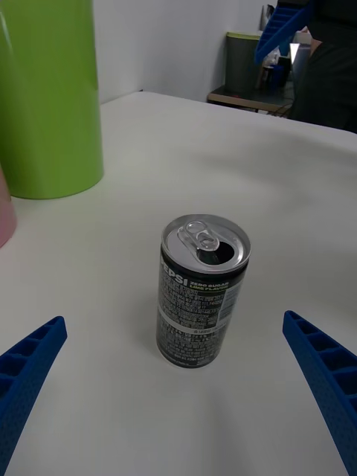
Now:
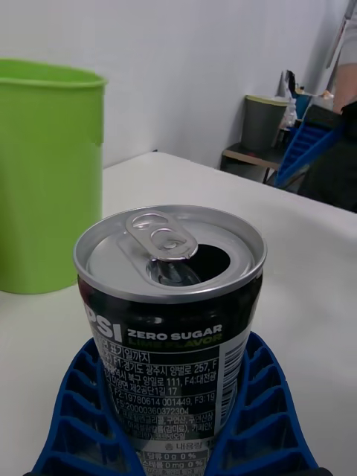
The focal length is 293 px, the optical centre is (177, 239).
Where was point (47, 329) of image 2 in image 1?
[67, 222]
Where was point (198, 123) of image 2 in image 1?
[181, 62]
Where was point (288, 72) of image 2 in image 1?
[269, 7]
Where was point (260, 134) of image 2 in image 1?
[244, 74]
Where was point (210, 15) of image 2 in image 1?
out of view
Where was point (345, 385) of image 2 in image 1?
[325, 243]
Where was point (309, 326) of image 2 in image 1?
[294, 209]
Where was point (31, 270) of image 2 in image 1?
[46, 174]
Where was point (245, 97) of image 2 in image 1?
[227, 35]
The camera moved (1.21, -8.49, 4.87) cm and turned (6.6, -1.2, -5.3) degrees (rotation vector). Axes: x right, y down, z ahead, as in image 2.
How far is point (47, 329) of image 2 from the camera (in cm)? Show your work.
Match in image 1: (67, 222)
Lens distortion: small
Corrected for the turn = (67, 222) rotated by (-6.6, 1.2, 5.3) degrees = (75, 246)
Disparity in y = 246 − 329 = -83 px
Pixels from centre = 246 − 239 = 7 px
Depth = (focal length × move down − pixels from centre × move ahead) ÷ disparity = (293 × (-8.49) − 7 × 4.87) ÷ (-83) = (-2487.57 − 34.09) ÷ (-83) = -2521.66 ÷ (-83) = 30.4 cm
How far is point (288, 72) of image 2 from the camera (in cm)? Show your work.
Match in image 1: (269, 7)
Lens distortion: small
Corrected for the turn = (269, 7) rotated by (-6.6, 1.2, 5.3) degrees = (287, 65)
Disparity in y = 65 − 72 = -7 px, too small to triangulate
Depth by eye ≈ 182.5 cm
